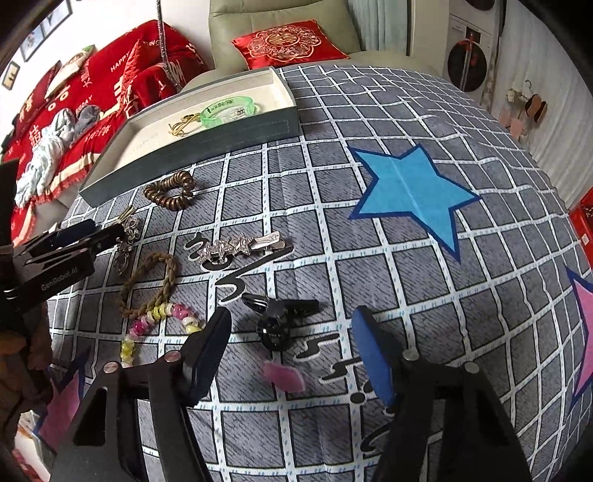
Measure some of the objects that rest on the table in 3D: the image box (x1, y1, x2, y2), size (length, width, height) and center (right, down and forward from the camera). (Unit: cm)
black hair claw clip: [242, 293, 319, 351]; [4.4, 3.0, 1.6]; [-1.1, 4.4, 11.7] cm

